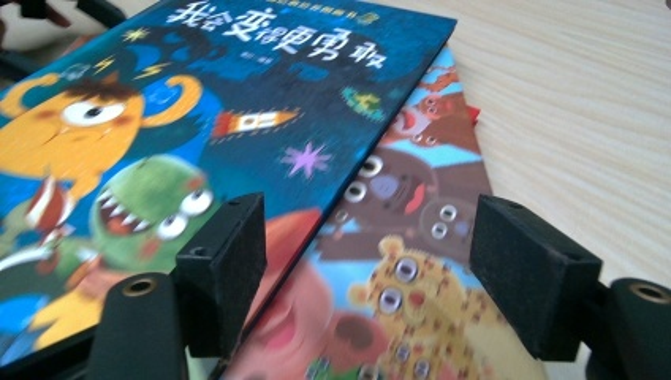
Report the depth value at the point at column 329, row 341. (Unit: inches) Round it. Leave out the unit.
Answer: 5
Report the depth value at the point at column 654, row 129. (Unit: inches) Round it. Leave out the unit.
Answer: 8
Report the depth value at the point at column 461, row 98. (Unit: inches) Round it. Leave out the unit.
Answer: 7
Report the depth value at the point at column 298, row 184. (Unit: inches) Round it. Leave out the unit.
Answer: 6
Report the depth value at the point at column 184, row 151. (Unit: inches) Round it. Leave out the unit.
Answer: 6
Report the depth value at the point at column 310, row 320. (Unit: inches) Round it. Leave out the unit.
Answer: 5
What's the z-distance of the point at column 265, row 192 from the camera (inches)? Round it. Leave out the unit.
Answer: 6
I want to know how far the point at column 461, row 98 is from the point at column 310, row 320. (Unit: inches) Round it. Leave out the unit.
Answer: 5
